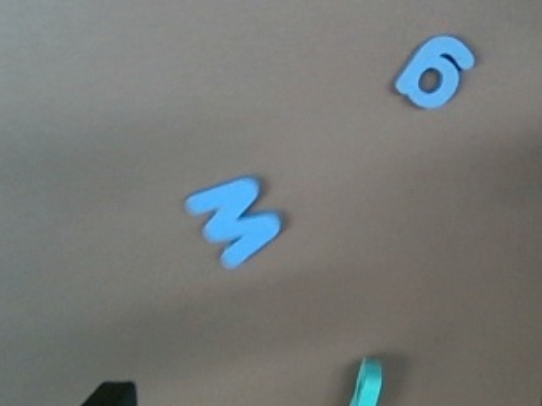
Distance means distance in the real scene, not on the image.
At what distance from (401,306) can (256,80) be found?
129 mm

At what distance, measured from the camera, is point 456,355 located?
33.8 cm

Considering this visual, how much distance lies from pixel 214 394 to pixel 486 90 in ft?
0.65

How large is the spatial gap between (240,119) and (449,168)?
3.84 inches

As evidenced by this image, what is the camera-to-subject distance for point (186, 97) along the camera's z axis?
0.31m

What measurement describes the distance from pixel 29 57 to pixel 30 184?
0.06 meters

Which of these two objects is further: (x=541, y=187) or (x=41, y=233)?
(x=41, y=233)

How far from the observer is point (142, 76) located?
30.8cm

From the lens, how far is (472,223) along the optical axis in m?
0.32

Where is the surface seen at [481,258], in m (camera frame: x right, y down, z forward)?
(0.101, 0.027, 0.321)

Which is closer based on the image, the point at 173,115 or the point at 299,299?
the point at 173,115

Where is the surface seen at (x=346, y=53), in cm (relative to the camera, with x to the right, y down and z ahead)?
(3.3, -6.6, 29.7)

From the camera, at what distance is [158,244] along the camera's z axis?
1.089 ft

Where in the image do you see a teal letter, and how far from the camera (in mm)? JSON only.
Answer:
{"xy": [366, 398], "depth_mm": 323}

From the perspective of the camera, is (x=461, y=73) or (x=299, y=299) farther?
(x=299, y=299)

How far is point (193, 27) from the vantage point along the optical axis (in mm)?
299

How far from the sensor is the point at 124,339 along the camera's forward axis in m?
0.35

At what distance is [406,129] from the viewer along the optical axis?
305 millimetres
